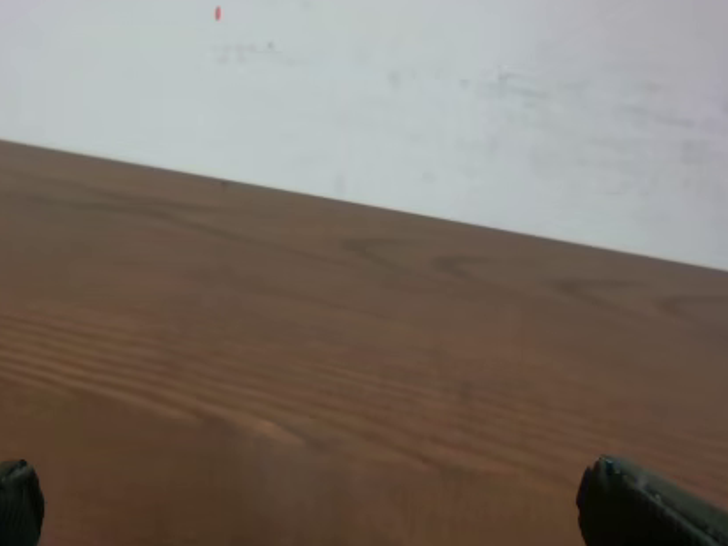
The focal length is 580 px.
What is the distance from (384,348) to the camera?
1.351 feet

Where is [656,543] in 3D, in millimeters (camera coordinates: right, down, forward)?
(39, 36, 79)

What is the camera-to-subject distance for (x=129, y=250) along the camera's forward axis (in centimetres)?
46.5

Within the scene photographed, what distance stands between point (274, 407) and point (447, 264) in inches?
10.00

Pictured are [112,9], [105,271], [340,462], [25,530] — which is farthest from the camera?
[112,9]

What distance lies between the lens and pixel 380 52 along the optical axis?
1.790ft

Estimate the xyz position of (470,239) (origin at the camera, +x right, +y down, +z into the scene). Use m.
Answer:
(0.107, -0.034, 0.595)

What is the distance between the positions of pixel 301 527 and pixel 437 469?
8.8cm

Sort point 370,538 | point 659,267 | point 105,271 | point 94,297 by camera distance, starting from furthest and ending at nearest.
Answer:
1. point 659,267
2. point 105,271
3. point 94,297
4. point 370,538

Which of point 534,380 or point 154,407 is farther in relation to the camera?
point 534,380

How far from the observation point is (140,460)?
289 mm

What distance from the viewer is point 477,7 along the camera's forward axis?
523 millimetres

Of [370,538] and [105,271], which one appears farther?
[105,271]

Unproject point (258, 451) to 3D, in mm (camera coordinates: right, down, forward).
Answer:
(-58, 98, 310)

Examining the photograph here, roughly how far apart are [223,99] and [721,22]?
1.491 ft

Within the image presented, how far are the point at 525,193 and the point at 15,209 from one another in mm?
493

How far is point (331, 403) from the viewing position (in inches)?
13.89

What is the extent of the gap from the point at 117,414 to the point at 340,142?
36.8 cm

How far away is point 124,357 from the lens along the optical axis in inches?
13.87

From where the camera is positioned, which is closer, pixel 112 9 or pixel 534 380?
pixel 534 380

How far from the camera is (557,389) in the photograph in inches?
16.05

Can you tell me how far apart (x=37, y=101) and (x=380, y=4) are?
14.74 inches

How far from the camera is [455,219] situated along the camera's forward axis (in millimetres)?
626
